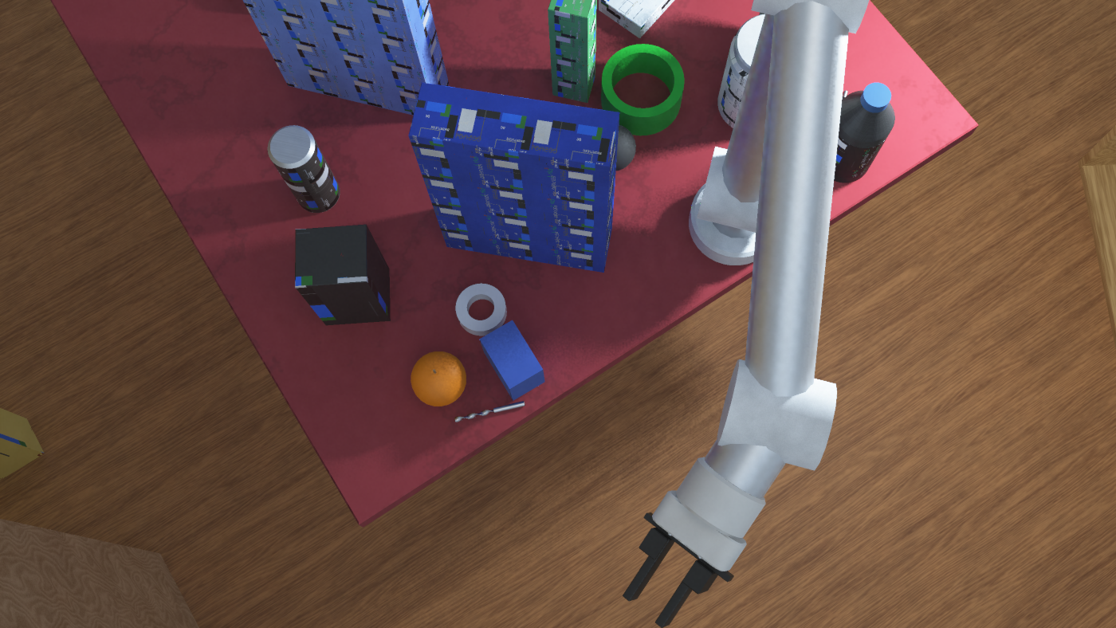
Measure the spot at pixel (x=775, y=569) to the can at (x=304, y=168), straight line. (in m) Answer in JSON.
Answer: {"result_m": 1.31}
how far the spot at pixel (x=762, y=53) from the spot at pixel (x=303, y=365)
(in m) Answer in JSON.
Answer: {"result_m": 0.63}
How big is the depth gap between the can at (x=304, y=168) and the spot at pixel (x=762, y=53)? (in m) Answer in JSON.
Answer: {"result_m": 0.22}
I'd like the distance from the camera to the spot at pixel (x=461, y=107). (in m) Answer in JSON.
Answer: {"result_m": 1.00}
Q: distance between the spot at pixel (x=461, y=107) and the spot at pixel (x=736, y=291)? (in m) Answer in JSON.
Answer: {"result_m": 1.33}
From this vantage point, how far off is the spot at pixel (x=303, y=365)? (in m) Answer in JSON.
Answer: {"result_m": 1.23}
depth of the spot at pixel (x=736, y=291)
(in m) Answer in JSON.
Answer: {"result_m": 2.24}
Work out whether the spot at pixel (x=751, y=246) or the spot at pixel (x=775, y=569) is the more distant one. Answer in JSON.
Answer: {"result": "spot at pixel (x=775, y=569)"}
